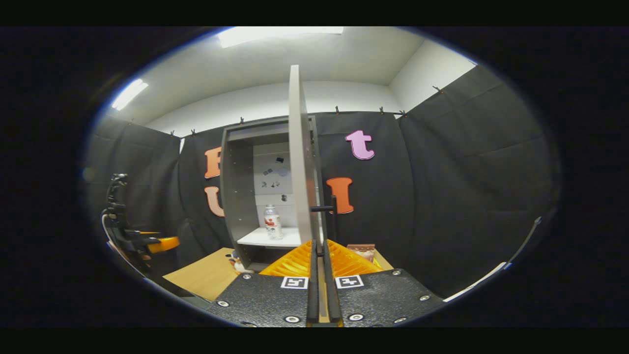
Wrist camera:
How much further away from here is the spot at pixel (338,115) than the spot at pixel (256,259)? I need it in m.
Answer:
0.424 metres
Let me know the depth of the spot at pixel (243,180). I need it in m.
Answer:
0.707 metres
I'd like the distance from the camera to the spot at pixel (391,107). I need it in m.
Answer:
1.213 metres
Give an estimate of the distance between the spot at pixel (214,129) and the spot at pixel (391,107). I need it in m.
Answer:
1.845 metres
